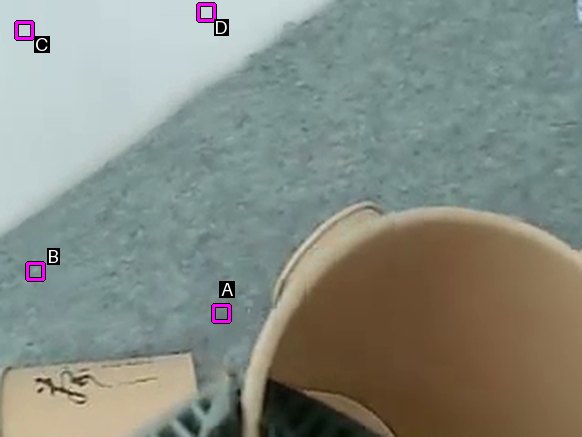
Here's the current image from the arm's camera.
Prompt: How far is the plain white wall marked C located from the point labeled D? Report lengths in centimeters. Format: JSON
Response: {"result_cm": 12}

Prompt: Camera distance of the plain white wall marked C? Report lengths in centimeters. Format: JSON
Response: {"result_cm": 45}

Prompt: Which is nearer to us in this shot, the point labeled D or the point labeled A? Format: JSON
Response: {"result": "point labeled A"}

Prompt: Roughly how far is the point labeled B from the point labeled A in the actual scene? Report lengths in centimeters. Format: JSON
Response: {"result_cm": 12}

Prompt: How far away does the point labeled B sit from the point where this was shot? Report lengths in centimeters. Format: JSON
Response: {"result_cm": 49}

